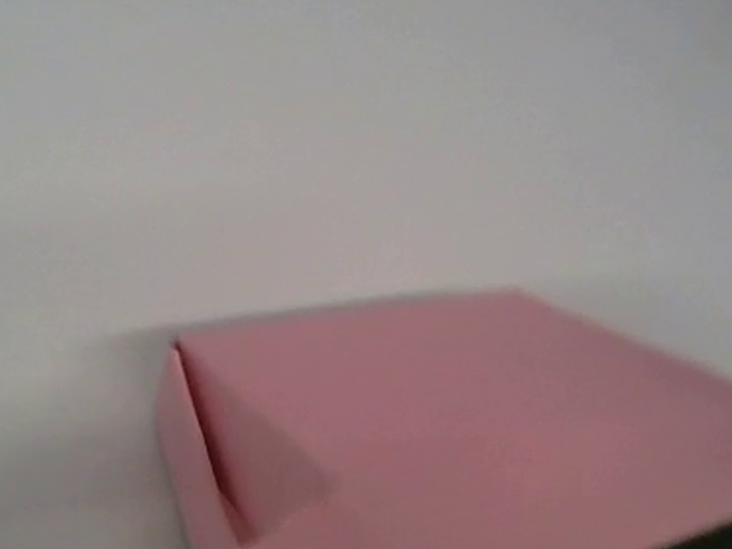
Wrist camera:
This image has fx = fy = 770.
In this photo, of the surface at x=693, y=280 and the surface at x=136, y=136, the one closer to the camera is the surface at x=136, y=136.
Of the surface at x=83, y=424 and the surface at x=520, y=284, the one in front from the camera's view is the surface at x=83, y=424.
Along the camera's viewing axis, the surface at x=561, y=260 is 0.401m out.
